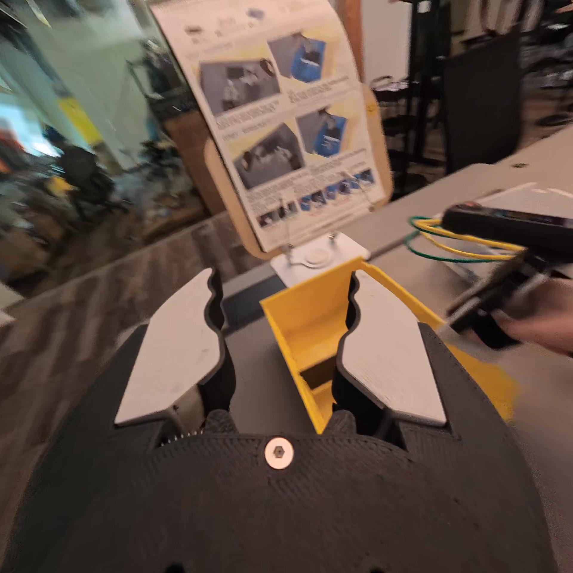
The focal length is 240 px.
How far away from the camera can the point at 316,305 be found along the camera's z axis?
477 millimetres

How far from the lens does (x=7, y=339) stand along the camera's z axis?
2.091m

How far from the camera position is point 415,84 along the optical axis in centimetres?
204.4

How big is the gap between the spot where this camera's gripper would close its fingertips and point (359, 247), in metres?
0.528

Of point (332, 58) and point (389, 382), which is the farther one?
point (332, 58)

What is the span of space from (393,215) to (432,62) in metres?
2.248

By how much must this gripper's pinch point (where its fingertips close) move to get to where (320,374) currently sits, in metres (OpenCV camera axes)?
(0.053, 0.145, 0.226)

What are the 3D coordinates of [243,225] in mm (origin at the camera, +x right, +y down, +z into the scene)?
(-80, -115, 450)

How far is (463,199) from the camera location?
0.677m

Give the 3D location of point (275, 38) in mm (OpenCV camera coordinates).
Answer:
(-18, -406, 393)

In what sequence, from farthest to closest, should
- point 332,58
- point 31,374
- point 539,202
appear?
point 31,374
point 539,202
point 332,58

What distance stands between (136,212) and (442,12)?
4.339m

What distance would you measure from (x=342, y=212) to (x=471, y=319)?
0.310m

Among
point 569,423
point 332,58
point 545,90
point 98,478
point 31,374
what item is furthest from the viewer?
point 545,90

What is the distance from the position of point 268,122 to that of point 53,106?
7251 millimetres

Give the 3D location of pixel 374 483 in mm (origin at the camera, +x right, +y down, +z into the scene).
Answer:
(17, 37, 46)

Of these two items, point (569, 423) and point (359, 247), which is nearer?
point (569, 423)

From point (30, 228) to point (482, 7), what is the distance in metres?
5.332

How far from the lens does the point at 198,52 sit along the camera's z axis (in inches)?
14.72

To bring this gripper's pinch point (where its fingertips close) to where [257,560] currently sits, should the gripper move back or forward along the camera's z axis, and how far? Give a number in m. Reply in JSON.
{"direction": "back", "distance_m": 0.106}

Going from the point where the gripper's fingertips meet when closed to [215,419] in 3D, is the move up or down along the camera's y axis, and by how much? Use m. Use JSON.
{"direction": "down", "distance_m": 0.042}

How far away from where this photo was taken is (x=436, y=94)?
2269 millimetres

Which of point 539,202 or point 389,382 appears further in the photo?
point 539,202

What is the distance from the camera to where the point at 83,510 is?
4.5 centimetres

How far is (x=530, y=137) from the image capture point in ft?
7.400

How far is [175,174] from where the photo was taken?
4.419m

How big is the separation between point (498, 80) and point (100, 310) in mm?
2809
